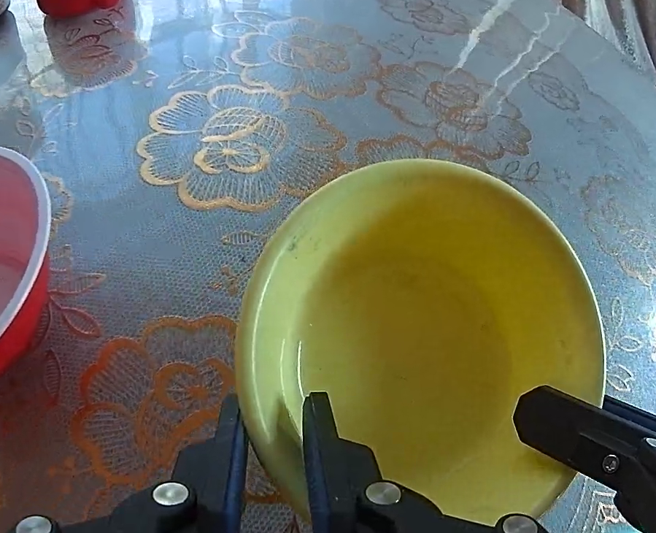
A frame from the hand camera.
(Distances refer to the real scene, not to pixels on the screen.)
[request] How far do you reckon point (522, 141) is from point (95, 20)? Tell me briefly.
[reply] 13.9 inches
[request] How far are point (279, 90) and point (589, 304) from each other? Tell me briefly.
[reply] Roughly 8.7 inches in a straight line.
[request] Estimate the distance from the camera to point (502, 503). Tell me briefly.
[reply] Looks like 4.6 inches.
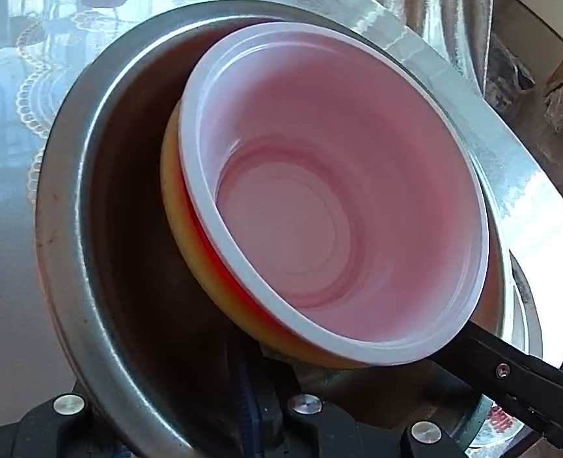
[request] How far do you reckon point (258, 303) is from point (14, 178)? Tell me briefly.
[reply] 7.5 inches
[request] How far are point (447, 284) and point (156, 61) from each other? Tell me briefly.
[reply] Roughly 4.6 inches in a straight line.
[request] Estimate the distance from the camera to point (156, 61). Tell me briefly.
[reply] Looks like 4.2 inches.
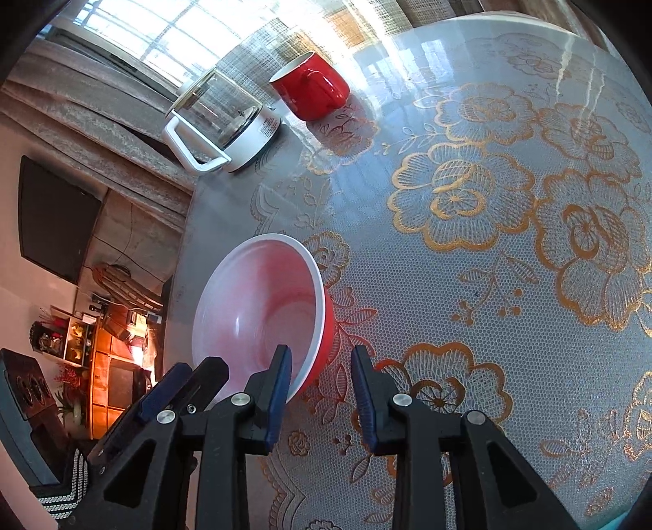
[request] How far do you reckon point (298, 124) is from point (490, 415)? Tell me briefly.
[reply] 16.1 inches
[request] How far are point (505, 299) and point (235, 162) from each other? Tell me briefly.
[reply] Roughly 15.2 inches in a straight line.
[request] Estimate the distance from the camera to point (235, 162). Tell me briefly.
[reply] Looks like 13.5 inches.
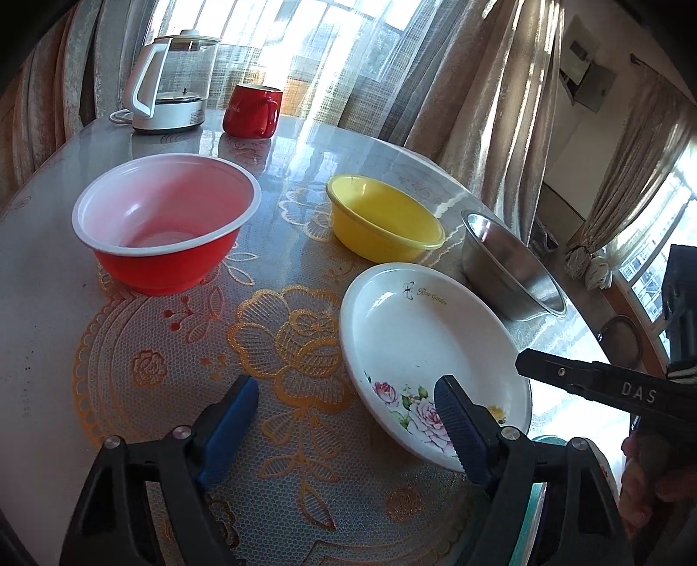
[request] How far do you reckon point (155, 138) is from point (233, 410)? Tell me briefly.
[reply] 16.2 inches
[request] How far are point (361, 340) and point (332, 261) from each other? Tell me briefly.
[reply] Roughly 3.4 inches in a straight line.
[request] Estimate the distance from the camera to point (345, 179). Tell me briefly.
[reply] Looks like 9.3 inches.
